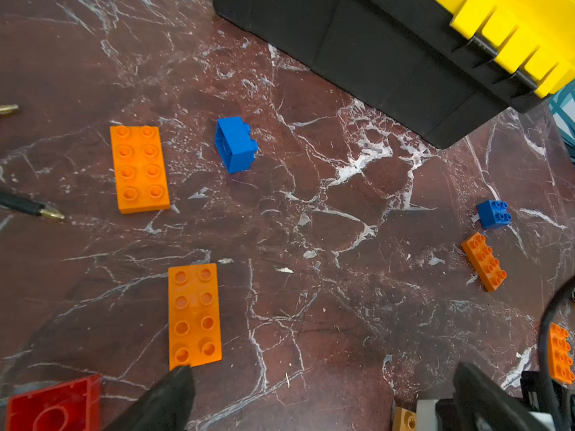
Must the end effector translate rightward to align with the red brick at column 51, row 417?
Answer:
no
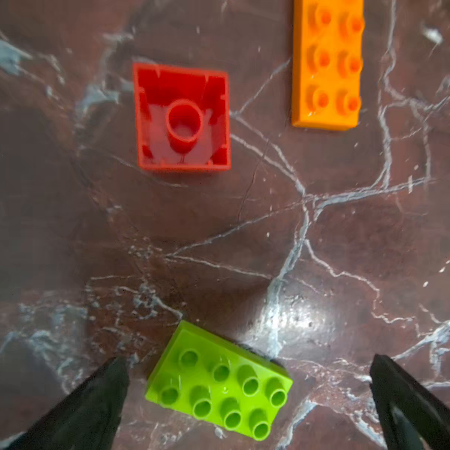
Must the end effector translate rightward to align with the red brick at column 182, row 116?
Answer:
no
